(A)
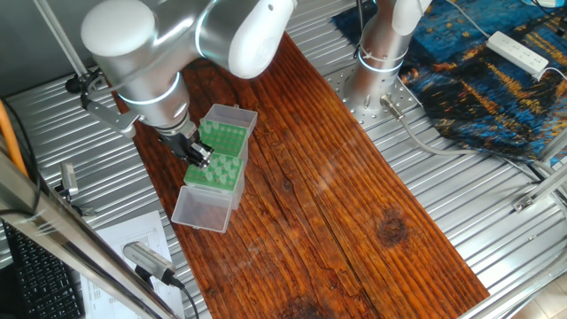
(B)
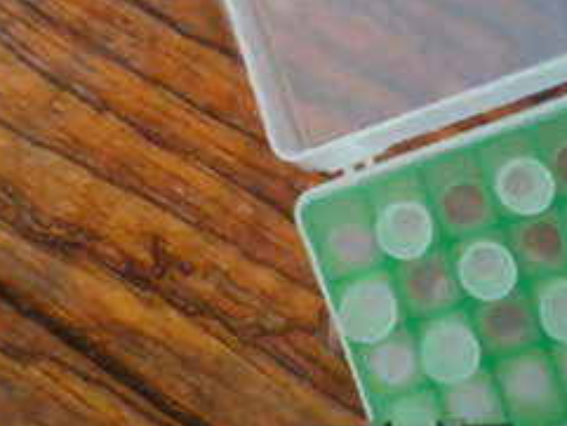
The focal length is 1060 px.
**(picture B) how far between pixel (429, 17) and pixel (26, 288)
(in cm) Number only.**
19.4

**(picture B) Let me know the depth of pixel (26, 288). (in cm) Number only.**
44.9

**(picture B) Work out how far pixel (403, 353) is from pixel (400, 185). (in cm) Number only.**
4.6

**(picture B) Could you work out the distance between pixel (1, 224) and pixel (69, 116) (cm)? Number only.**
5.1

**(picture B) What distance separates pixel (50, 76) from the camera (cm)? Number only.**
44.0

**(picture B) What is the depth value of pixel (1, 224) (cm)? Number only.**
44.8

